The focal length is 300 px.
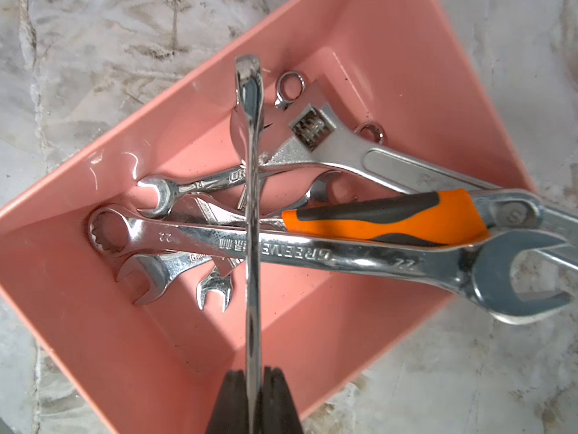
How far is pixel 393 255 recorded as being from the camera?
0.529ft

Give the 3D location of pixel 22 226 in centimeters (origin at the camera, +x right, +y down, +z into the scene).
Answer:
(-13.1, 0.5, 13.5)

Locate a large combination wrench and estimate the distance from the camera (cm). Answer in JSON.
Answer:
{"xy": [297, 250], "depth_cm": 17.3}

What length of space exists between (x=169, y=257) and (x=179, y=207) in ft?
0.108

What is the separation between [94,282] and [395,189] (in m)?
0.188

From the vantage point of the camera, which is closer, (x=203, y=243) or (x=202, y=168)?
(x=203, y=243)

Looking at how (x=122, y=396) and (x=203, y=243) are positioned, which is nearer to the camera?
(x=122, y=396)

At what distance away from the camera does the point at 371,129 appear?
0.230 metres

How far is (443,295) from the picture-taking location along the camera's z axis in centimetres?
16.5

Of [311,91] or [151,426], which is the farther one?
[311,91]

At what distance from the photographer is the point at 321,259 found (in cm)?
17.1

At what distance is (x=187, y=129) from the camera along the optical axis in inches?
7.00

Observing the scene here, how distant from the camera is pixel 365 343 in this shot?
0.168m

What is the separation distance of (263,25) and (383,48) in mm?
94

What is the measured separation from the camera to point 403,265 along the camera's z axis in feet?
0.527

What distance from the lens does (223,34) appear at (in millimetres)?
208

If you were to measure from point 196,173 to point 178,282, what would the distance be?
2.94 inches

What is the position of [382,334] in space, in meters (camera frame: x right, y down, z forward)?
(0.047, 0.057, 0.166)

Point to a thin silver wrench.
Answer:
[252, 224]
